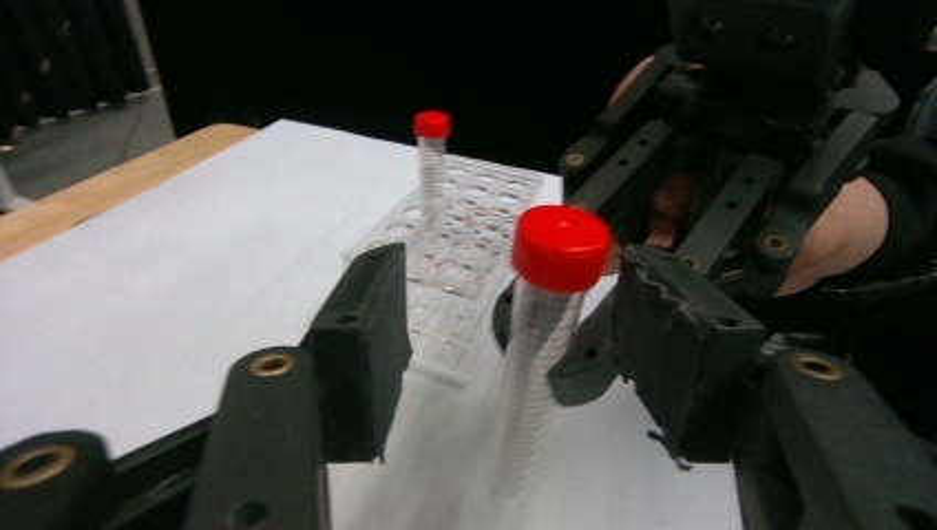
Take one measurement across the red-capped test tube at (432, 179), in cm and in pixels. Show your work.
True size ≈ 7.4 cm
Edges: (432, 111), (432, 230)
Apparent size = 230 - 111 = 119 px
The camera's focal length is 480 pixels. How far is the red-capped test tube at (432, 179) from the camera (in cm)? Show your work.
Depth = focal length × true size / apparent size = 480 × 7.4 / 119 = 29.8 cm
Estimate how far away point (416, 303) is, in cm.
34.3
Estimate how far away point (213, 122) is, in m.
1.42
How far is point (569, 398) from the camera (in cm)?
12.8
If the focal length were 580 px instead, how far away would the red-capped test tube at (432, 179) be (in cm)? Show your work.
Depth = focal length × true size / apparent size = 580 × 7.4 / 119 = 36.1 cm
